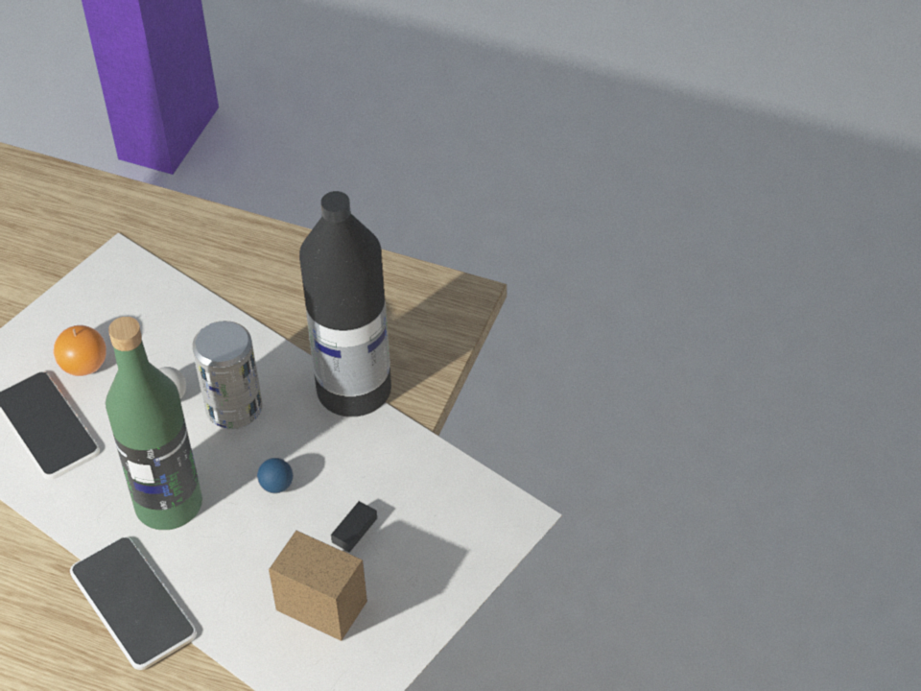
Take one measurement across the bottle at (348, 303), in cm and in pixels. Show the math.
True span ≈ 8.6 cm
Endpoints: (305, 307), (384, 300)
Span in pixels = sqrt((384 - 305)^2 + (307 - 300)^2) = 79 px
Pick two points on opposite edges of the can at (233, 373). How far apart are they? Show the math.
True span ≈ 6.5 cm
Endpoints: (198, 380), (256, 369)
Span in pixels = sqrt((256 - 198)^2 + (380 - 369)^2) = 59 px
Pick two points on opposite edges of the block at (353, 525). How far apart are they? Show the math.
True span ≈ 5.7 cm
Endpoints: (338, 545), (370, 506)
Span in pixels = sqrt((370 - 338)^2 + (545 - 506)^2) = 50 px
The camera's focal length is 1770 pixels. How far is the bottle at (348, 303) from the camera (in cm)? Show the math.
Distance = focal length * true span / span in pixels = 1770 * 8.6 / 79 = 192.7 cm
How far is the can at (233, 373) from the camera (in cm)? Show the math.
Distance = focal length * true span / span in pixels = 1770 * 6.5 / 59 = 195.0 cm
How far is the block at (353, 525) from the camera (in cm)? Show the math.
Distance = focal length * true span / span in pixels = 1770 * 5.7 / 50 = 201.8 cm
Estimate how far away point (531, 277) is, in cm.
317.7
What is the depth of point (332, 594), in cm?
179.3
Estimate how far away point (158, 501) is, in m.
1.901
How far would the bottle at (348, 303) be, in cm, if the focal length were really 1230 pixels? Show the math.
Distance = focal length * true span / span in pixels = 1230 * 8.6 / 79 = 133.9 cm
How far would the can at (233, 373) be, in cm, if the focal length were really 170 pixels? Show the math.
Distance = focal length * true span / span in pixels = 170 * 6.5 / 59 = 18.7 cm
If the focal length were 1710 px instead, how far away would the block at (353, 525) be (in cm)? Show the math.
Distance = focal length * true span / span in pixels = 1710 * 5.7 / 50 = 194.9 cm
